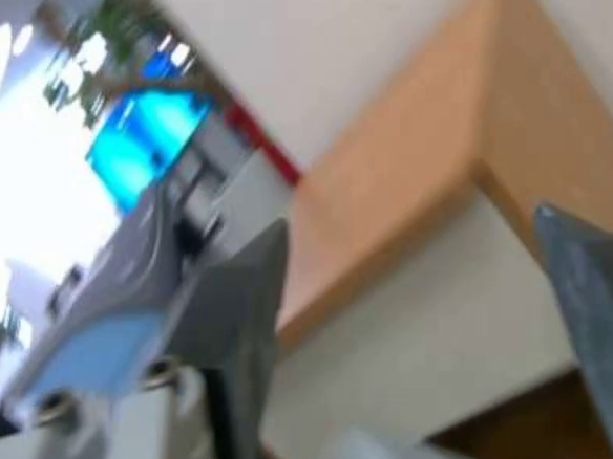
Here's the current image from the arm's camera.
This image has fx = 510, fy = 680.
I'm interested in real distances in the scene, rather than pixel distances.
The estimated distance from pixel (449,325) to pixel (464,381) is 5.6 cm.
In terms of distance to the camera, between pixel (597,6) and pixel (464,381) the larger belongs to pixel (597,6).
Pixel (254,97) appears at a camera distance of 82.6 cm.
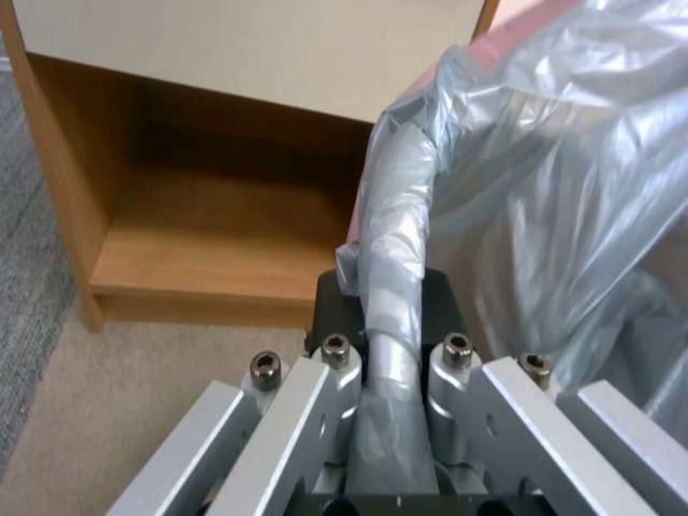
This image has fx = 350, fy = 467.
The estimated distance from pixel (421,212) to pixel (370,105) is 24.6 cm.
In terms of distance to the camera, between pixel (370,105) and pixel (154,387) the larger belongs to pixel (154,387).
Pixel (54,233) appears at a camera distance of 51.5 cm.
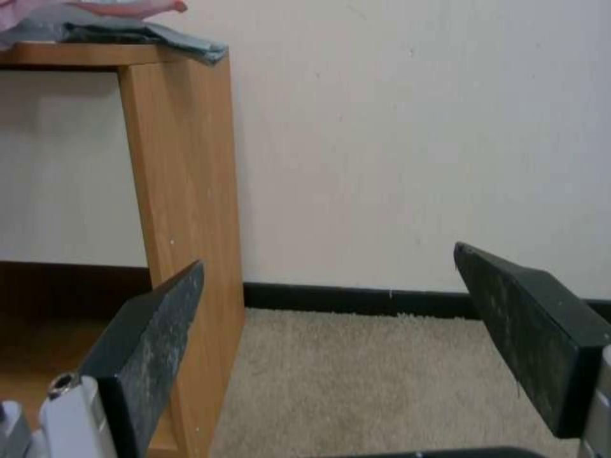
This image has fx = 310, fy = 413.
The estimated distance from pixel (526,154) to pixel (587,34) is 17.4 cm.
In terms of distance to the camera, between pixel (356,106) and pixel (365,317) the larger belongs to pixel (365,317).
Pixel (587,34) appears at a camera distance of 55.8 cm.
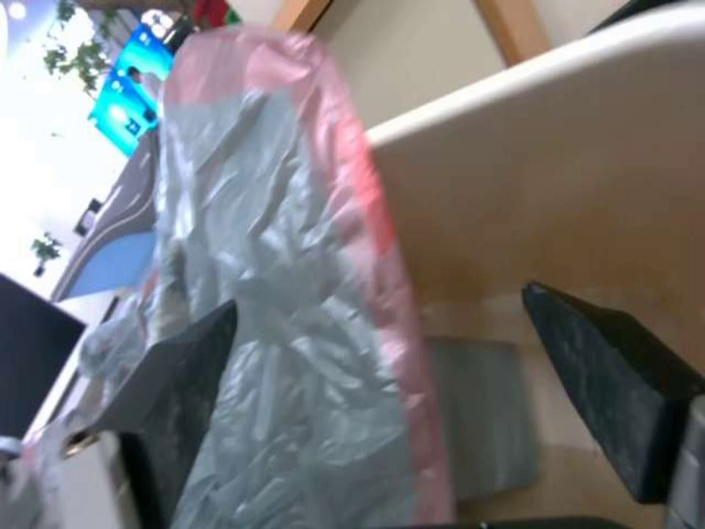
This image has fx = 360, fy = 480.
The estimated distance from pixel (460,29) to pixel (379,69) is 8.0 cm.
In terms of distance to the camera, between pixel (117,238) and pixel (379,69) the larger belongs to pixel (117,238).
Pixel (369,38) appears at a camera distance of 34.1 cm.
